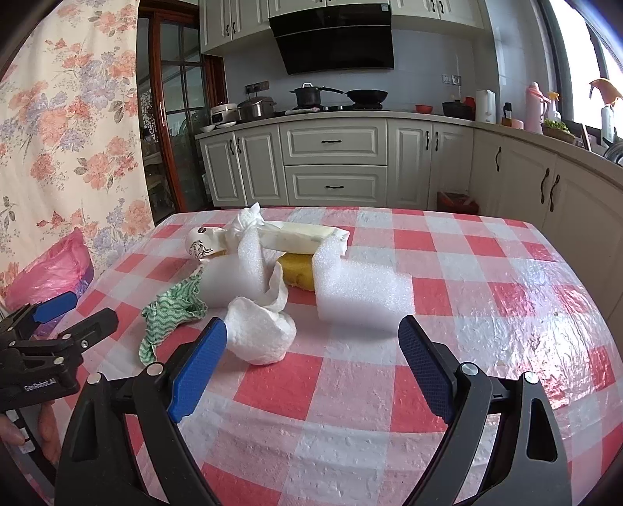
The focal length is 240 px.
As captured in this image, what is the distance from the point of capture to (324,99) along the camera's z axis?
1.674 meters

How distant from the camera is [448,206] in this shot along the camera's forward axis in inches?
48.14

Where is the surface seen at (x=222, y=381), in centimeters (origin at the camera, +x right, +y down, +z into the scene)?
(-7.3, 10.0, 16.5)

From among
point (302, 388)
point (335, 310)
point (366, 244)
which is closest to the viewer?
point (302, 388)

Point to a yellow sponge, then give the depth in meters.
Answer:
[297,272], 0.235 meters

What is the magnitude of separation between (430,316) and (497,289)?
0.337 feet

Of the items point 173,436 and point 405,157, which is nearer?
point 173,436

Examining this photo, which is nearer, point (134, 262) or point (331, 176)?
point (134, 262)

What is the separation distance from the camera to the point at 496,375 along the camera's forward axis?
13.6 cm

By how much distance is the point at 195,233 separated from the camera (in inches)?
11.17

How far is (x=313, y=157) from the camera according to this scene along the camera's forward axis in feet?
5.173

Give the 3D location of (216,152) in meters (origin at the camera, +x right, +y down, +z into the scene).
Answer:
(-0.796, -0.863, 1.742)

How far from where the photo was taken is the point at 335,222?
1.228 feet

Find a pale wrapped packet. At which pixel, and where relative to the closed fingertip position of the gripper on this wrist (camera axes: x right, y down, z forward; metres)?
(300, 234), offset (-0.014, -0.060, 0.112)

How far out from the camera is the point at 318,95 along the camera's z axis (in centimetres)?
154.4

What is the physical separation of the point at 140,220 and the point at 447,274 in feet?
2.800

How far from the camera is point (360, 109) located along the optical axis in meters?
1.384

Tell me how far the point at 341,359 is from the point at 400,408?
2.46 inches

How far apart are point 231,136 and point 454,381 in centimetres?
197.9
